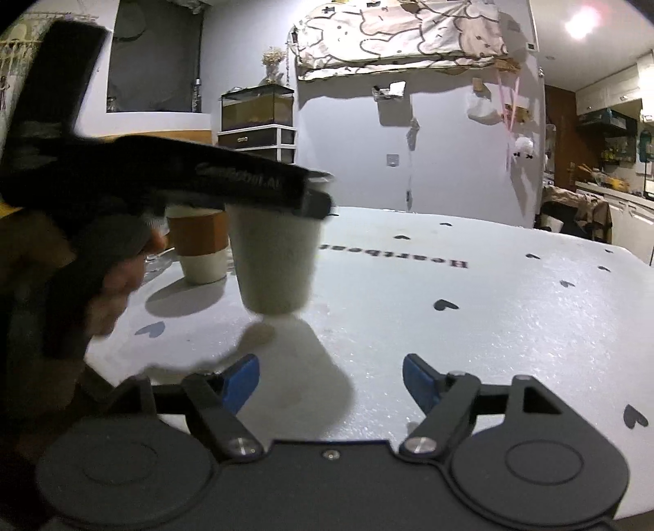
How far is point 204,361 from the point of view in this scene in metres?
0.209

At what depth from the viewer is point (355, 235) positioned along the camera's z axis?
528 mm

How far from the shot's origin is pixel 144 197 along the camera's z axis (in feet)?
0.374

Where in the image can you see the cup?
(276,261)

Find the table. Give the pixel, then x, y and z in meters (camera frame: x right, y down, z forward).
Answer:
[469,326], at (0.121, 0.038, 0.251)

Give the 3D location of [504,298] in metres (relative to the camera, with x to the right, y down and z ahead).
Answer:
(0.189, 0.016, 0.299)

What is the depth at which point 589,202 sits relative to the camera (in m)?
1.022

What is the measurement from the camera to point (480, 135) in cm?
108.1

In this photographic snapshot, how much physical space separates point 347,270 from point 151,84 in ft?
5.193

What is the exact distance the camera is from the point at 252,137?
121.5cm

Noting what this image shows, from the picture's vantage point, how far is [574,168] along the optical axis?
2.408 m

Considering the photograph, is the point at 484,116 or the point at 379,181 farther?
the point at 379,181

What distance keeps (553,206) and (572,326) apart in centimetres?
124.1

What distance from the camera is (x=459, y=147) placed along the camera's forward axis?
113.9cm

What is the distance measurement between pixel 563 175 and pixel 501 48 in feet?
8.311

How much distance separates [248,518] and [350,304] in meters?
0.259

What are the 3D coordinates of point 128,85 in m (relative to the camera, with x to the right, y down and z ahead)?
(-1.000, -0.964, 0.981)

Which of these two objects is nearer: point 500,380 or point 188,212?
point 500,380

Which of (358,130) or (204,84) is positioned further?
(204,84)
